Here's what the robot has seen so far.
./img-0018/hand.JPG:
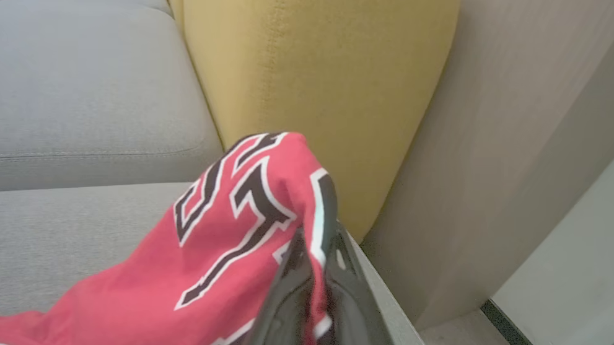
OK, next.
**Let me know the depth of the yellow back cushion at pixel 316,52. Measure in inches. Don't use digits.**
sixteen inches

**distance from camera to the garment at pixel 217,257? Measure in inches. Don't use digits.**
five inches

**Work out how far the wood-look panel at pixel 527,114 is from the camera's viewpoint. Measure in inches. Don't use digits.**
sixteen inches

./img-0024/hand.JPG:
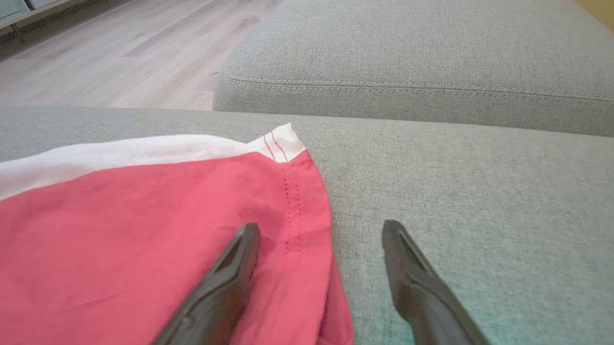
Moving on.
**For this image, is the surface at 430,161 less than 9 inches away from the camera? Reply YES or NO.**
YES

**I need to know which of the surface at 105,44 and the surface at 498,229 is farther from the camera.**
the surface at 105,44

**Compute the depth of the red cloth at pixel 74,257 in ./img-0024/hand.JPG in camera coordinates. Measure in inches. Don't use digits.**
five inches

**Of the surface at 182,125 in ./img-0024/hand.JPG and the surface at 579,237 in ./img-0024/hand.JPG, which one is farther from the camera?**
the surface at 182,125 in ./img-0024/hand.JPG

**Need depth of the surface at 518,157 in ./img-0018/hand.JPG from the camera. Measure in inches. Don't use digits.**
sixteen inches

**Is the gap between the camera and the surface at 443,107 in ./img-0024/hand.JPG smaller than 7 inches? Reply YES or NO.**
NO

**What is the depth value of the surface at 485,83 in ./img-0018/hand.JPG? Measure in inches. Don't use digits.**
eighteen inches

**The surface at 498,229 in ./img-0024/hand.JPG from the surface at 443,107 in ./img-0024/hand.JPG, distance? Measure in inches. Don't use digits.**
nine inches

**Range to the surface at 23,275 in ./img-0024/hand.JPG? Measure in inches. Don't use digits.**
four inches

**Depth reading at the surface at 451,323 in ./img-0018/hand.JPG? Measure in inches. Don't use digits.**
twenty-seven inches

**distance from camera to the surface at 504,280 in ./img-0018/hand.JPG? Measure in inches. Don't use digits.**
twenty-six inches

